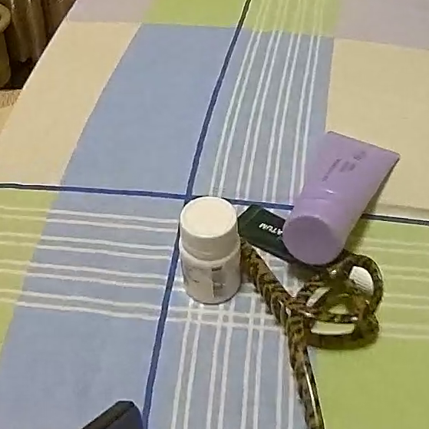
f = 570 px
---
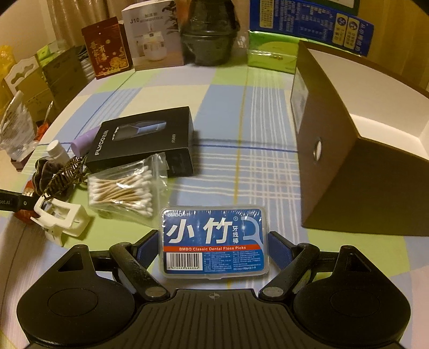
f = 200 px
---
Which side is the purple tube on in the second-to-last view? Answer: right
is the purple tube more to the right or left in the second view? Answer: left
